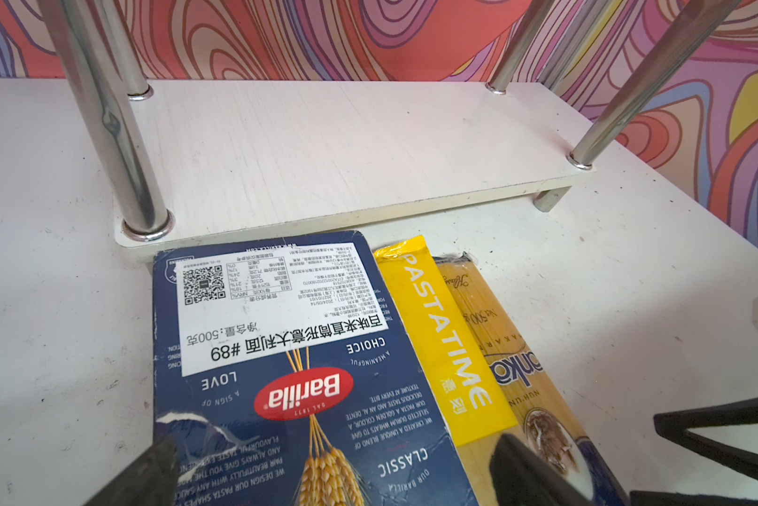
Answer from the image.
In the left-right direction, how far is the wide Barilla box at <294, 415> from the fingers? left by 1.8 centimeters
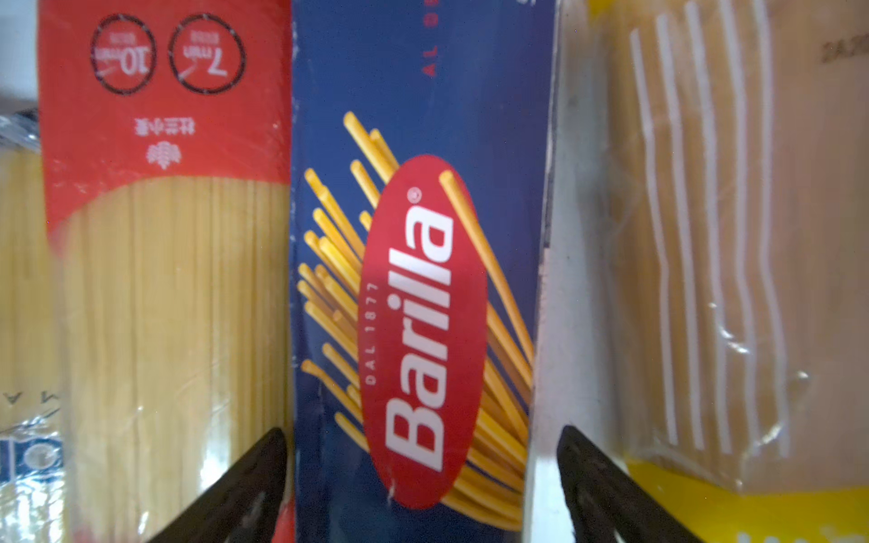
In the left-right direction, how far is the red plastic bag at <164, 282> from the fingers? left by 7.9 centimeters
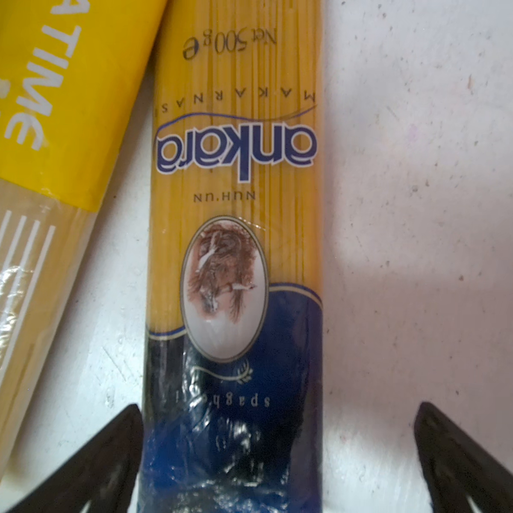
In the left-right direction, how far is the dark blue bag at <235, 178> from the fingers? left by 1.9 centimeters
